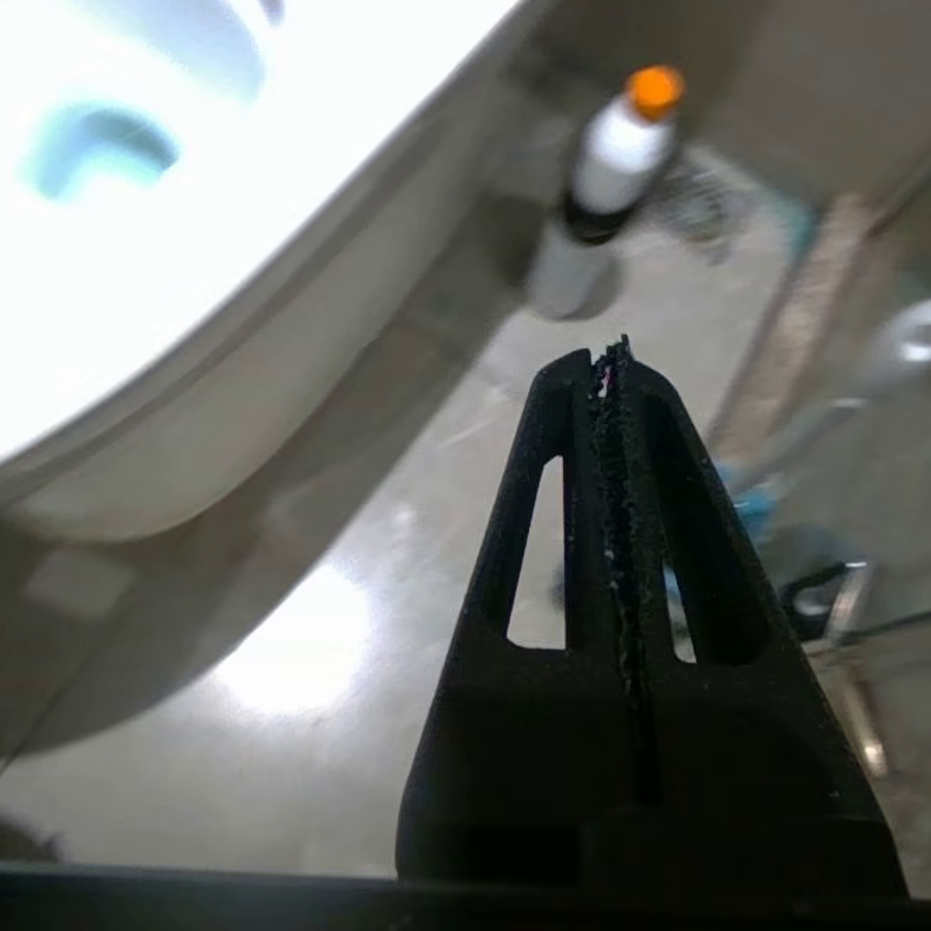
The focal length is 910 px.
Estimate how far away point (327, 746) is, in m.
0.687
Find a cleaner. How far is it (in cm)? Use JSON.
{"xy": [628, 139], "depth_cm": 63.9}
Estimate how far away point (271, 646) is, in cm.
70.4
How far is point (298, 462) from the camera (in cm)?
75.7
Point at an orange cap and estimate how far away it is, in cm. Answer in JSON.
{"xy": [653, 86], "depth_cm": 61.2}
